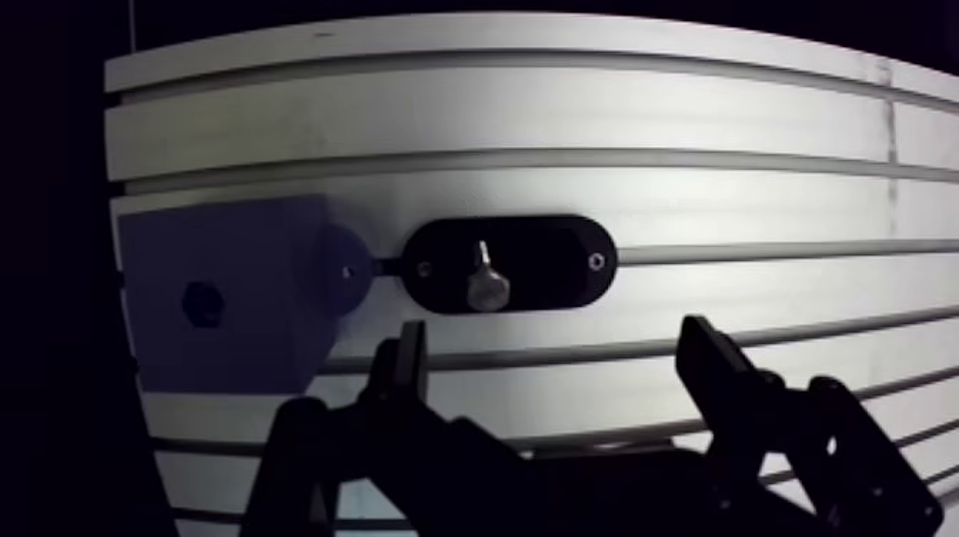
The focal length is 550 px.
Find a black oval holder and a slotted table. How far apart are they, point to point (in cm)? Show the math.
Black oval holder: pixel (571, 264), depth ≈ 25.5 cm
Slotted table: pixel (571, 106), depth ≈ 25.6 cm
Offset in the image plane ≈ 7.8 cm
Depth offset = 25.6 − 25.5 = 0.1 cm
Total distance = √(offset in the image plane² + depth offset²) = √(7.8² + 0.1²) = 7.8 cm
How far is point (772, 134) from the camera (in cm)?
25.9
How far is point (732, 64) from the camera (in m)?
0.26
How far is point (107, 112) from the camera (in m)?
0.25
